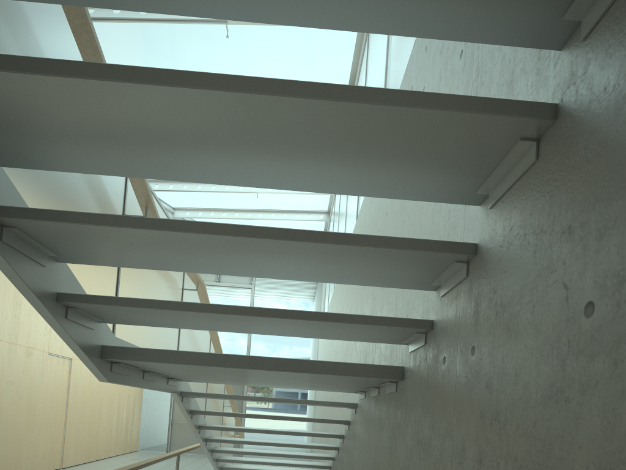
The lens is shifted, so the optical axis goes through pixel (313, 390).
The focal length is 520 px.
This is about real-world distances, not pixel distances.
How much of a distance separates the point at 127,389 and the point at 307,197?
635 centimetres

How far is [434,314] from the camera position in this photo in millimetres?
2104

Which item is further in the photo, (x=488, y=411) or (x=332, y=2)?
(x=488, y=411)

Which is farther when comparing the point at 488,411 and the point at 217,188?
the point at 217,188

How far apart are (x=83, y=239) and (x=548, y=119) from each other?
1427 mm

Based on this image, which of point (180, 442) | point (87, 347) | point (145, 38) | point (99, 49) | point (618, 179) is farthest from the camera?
point (180, 442)

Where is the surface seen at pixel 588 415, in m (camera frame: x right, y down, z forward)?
(0.51, 0.05, 0.95)

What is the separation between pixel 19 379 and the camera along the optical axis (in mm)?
7819

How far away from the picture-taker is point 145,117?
1260 mm

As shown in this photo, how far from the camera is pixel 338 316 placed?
82.7 inches

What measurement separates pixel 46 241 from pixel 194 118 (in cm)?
85

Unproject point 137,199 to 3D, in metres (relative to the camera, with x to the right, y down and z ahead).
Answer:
(-0.94, -1.02, 2.77)

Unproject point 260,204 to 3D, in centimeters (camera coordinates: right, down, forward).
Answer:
(-127, -446, 1246)

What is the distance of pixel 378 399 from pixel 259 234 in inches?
75.5

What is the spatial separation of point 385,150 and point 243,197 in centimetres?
1152

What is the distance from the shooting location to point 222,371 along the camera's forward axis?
2.89 m

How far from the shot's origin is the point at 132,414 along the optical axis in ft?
44.0

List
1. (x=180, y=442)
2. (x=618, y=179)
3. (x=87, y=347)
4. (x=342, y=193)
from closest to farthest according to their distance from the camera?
(x=618, y=179)
(x=342, y=193)
(x=87, y=347)
(x=180, y=442)

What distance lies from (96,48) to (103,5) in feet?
3.42

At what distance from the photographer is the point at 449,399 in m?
1.82

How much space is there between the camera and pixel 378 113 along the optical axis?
1.18 metres

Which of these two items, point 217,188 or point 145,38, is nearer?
point 145,38

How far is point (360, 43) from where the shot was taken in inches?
266
